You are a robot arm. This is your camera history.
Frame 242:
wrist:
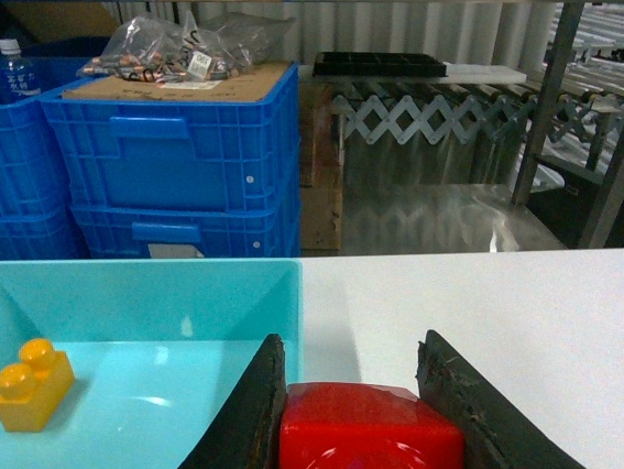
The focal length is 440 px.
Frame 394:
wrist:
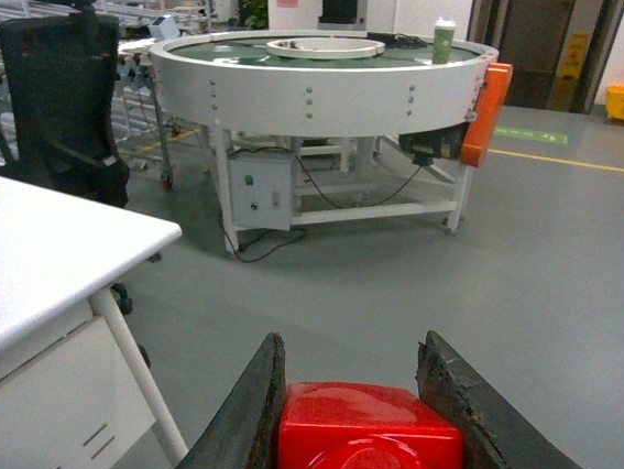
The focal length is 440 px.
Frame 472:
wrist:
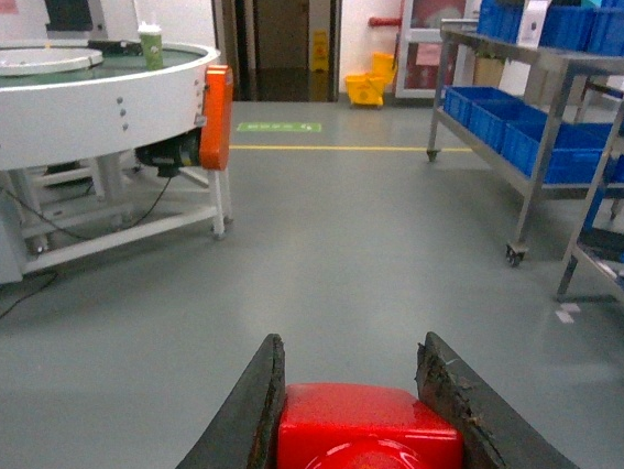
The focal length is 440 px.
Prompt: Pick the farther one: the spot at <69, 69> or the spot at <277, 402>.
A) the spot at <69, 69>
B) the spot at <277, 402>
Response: A)

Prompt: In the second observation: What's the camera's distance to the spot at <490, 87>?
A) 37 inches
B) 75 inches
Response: B)

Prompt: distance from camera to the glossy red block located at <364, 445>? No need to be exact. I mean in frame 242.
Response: 3 inches

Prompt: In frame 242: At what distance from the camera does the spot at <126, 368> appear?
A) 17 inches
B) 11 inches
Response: A)

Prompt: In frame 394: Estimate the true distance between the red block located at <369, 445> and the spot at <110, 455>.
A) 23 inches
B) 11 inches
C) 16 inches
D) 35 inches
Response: D)

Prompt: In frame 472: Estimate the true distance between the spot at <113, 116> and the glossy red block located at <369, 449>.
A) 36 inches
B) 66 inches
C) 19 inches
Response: B)

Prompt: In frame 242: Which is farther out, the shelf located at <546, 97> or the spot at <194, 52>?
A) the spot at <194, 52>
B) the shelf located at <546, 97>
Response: B)

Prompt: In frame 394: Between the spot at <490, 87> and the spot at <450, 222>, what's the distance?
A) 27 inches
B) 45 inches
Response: A)

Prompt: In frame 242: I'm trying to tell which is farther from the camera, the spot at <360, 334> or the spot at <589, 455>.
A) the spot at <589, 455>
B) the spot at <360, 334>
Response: B)

